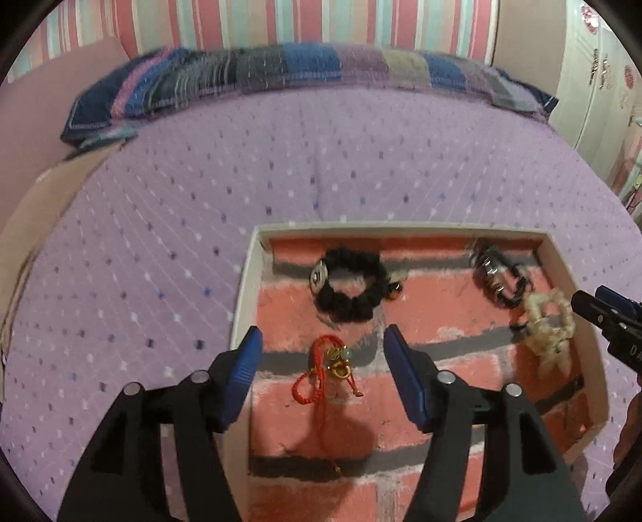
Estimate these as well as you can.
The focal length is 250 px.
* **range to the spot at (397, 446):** 0.128 m.
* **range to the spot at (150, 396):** 0.062 m.
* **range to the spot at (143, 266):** 0.225 m.
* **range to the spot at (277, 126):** 0.428 m.
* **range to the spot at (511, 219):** 0.263 m.
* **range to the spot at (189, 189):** 0.307 m.
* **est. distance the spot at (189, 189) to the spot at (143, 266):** 0.137 m.
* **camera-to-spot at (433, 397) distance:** 0.068 m.
